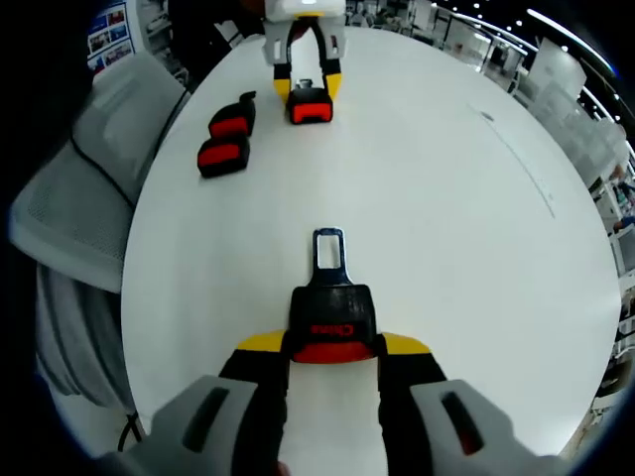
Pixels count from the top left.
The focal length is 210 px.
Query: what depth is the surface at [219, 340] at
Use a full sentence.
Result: The distance between the camera and the surface at [219, 340] comes out to 12.5 cm.
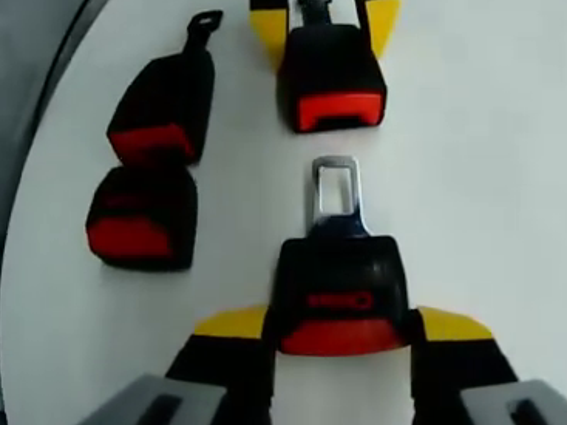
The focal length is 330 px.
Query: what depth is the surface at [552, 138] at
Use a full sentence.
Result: The distance between the camera and the surface at [552, 138] comes out to 15.3 cm.
